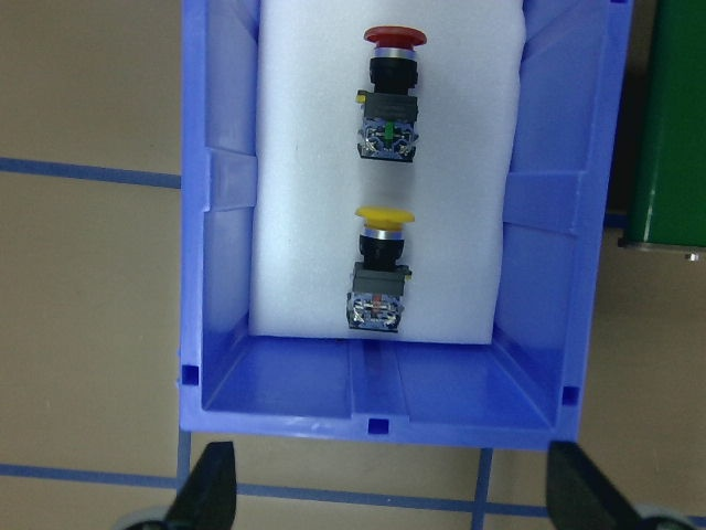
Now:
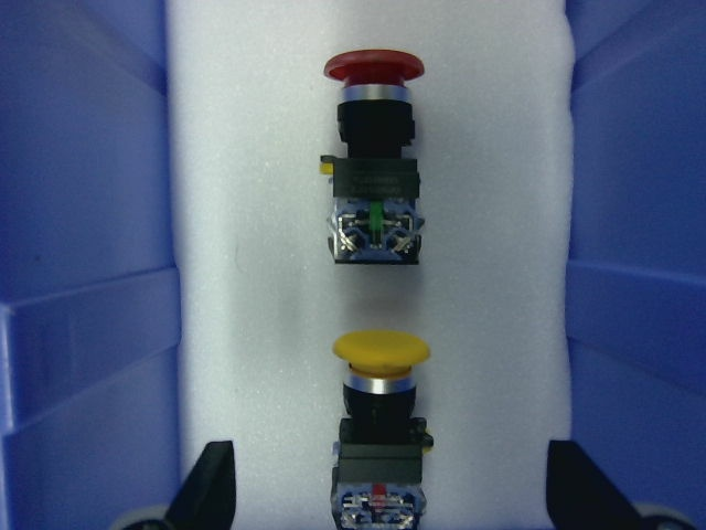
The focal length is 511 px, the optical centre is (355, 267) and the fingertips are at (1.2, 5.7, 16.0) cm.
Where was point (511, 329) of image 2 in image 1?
[468, 214]
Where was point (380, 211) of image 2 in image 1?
[391, 128]
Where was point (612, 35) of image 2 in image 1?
[548, 25]
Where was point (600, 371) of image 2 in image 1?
[519, 239]
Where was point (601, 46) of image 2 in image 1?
[541, 32]
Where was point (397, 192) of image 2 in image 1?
[403, 116]
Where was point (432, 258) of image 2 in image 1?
[422, 164]
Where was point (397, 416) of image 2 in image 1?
[391, 257]
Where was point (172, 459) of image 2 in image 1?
[245, 280]
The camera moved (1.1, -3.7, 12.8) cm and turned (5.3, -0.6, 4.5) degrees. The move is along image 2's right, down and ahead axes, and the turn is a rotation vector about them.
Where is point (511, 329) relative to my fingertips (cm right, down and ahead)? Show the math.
Same point in image 1: (468, 214)
Lens distortion: small
With the camera's turn undone = (468, 214) rotated by (-5.3, 0.6, -4.5) degrees = (470, 252)
Parallax in y = 252 - 329 = -77 px
Pixels from centre = 252 - 267 = -15 px
Depth = (focal length * move down - pixels from centre * move ahead) / parallax = (511 * (-3.7) - (-15) * 12.8) / (-77) = (-1890.7 - (-192)) / (-77) = -1698.7 / (-77) = 22.1 cm
Right of the camera = (x - centre x) * depth / focal length = (511 - 355) * 22.1 / 511 = 6.7 cm
Down from the camera = (y - centre y) * depth / focal length = (329 - 267) * 22.1 / 511 = 2.7 cm
From the fingertips = (right, down, depth) - fingertips = (6.7, 2.7, 22.1) - (1.2, 5.7, 16.0) = (5.5, -3.0, 6.1) cm
Between the fingers? no
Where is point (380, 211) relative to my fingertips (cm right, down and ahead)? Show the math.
Same point in image 1: (391, 128)
Lens distortion: small
With the camera's turn undone = (391, 128) rotated by (-5.3, 0.6, -4.5) degrees = (387, 175)
Parallax in y = 175 - 211 = -36 px
Pixels from centre = 175 - 267 = -92 px
Depth = (focal length * move down - pixels from centre * move ahead) / parallax = (511 * (-3.7) - (-92) * 12.8) / (-36) = (-1890.7 - (-1177.6)) / (-36) = -713.1 / (-36) = 19.8 cm
Right of the camera = (x - centre x) * depth / focal length = (380 - 355) * 19.8 / 511 = 1.0 cm
Down from the camera = (y - centre y) * depth / focal length = (211 - 267) * 19.8 / 511 = -2.2 cm
From the fingertips = (right, down, depth) - fingertips = (1.0, -2.2, 19.8) - (1.2, 5.7, 16.0) = (-0.2, -7.9, 3.8) cm
Between the fingers? no
